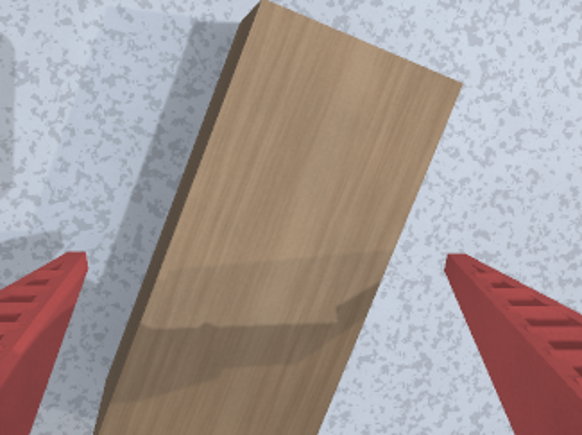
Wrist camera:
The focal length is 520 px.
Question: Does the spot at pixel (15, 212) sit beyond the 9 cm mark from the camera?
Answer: yes

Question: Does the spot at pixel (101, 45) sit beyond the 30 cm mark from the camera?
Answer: no

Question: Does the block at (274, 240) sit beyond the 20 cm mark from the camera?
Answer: no

